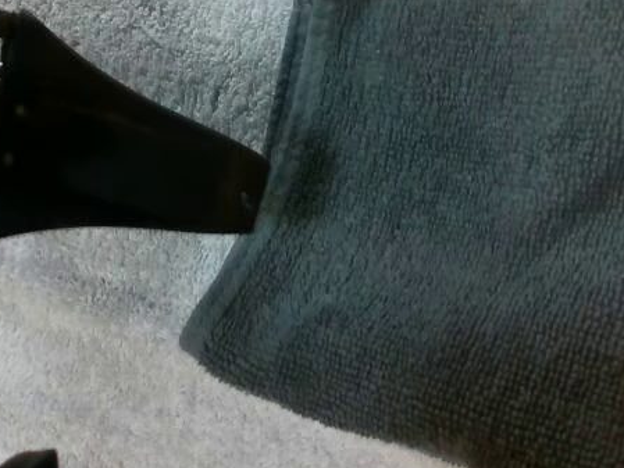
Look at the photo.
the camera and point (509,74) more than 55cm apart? No
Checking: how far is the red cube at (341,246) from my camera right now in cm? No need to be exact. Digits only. Not visible
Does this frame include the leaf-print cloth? No
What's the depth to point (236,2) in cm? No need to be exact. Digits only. 28
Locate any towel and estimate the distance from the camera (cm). (501,204), 24cm
